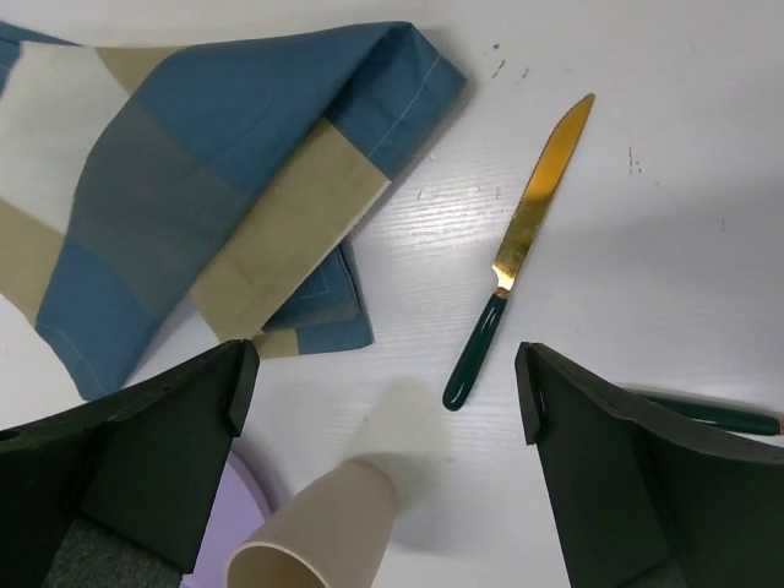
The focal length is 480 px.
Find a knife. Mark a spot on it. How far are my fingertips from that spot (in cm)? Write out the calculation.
Where the fingertips would meet: at (384, 352), depth: about 14.9 cm
Knife: at (529, 214), depth: about 26.8 cm
Ahead = object depth - fingertip depth = 26.8 - 14.9 = 11.9 cm
Right of the fingertips: about 7.7 cm
Down from the fingertips: about -6.1 cm
Straight-line distance = sqrt(ahead^2 + right^2 + down^2) = sqrt(11.9^2 + 7.7^2 + (-6.1)^2) = 15.4 cm
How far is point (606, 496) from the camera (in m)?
0.089
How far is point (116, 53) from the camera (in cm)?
29.3
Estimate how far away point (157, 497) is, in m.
0.097
